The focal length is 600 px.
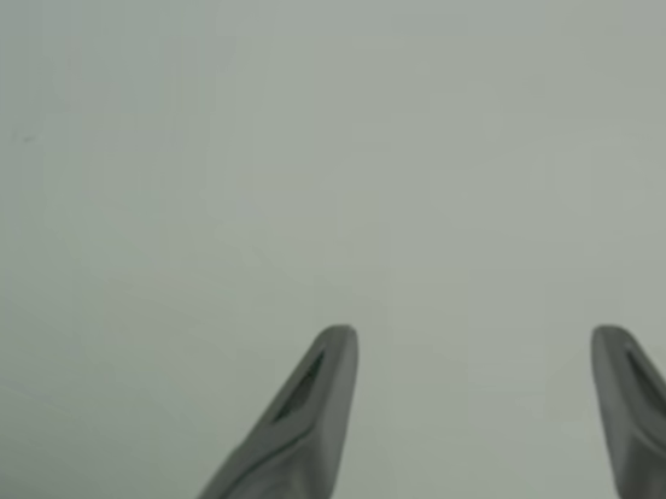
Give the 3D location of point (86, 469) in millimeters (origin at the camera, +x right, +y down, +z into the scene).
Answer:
(-238, 216, 617)

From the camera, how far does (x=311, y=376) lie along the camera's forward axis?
0.096m

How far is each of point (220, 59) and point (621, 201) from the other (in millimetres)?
364

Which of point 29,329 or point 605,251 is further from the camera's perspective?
point 29,329

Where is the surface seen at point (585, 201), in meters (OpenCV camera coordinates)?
(0.212, -0.043, 0.475)

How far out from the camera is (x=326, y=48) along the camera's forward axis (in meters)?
0.527

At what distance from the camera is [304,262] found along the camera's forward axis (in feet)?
1.785

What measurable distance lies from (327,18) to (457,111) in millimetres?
133

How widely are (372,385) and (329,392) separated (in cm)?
45.5

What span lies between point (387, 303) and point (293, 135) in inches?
6.51

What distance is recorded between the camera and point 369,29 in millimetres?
515

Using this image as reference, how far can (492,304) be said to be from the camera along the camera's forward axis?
50.2 cm

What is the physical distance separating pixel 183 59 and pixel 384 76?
6.87 inches

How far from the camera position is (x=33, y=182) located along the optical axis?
60.7 cm

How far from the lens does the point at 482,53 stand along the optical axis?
49.2 centimetres

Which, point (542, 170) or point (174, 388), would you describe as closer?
point (542, 170)

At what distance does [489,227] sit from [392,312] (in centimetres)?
11.4

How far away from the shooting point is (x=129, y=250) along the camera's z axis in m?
0.587

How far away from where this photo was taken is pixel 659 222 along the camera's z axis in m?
0.459

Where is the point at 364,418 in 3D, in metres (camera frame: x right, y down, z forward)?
(0.028, 0.155, 0.538)
